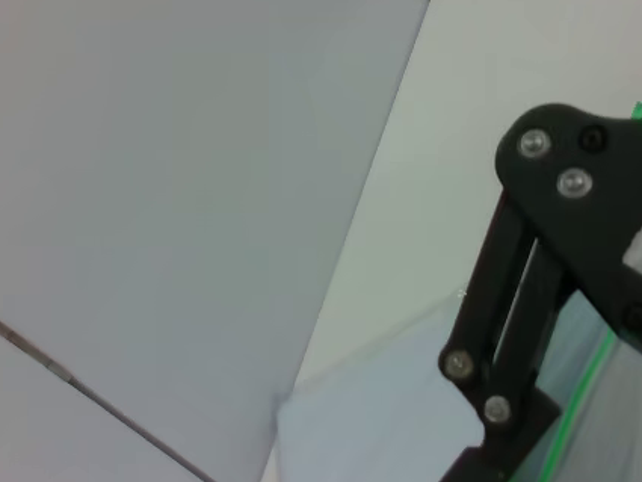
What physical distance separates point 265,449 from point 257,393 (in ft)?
0.093

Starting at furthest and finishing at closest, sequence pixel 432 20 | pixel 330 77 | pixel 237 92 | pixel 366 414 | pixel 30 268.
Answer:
pixel 432 20, pixel 330 77, pixel 237 92, pixel 366 414, pixel 30 268

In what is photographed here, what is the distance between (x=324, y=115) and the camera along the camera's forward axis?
56.7 cm

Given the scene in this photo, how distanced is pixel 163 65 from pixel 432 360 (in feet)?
0.658

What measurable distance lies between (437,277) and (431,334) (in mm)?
37

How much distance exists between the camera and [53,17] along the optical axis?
0.420m

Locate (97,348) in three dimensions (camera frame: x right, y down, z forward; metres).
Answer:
(-0.099, 0.048, 0.405)

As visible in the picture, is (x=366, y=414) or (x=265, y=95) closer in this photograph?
(x=366, y=414)

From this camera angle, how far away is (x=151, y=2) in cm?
47.1

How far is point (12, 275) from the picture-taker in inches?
14.96

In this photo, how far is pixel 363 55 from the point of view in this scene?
0.614m

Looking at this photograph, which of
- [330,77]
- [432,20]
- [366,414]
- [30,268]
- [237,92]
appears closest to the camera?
[30,268]

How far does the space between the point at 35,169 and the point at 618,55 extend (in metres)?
0.304

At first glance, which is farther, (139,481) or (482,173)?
(482,173)

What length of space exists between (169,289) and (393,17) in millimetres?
306

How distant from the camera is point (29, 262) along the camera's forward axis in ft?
1.269

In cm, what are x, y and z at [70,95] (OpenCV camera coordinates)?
(-11.6, -6.7, 41.9)

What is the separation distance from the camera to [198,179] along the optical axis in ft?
1.552

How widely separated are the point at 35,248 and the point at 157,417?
0.321 ft

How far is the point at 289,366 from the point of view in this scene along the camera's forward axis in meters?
0.498

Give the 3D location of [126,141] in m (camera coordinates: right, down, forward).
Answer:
(-0.094, -0.048, 0.440)

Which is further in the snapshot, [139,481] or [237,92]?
[237,92]

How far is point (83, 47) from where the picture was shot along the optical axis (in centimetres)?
43.1
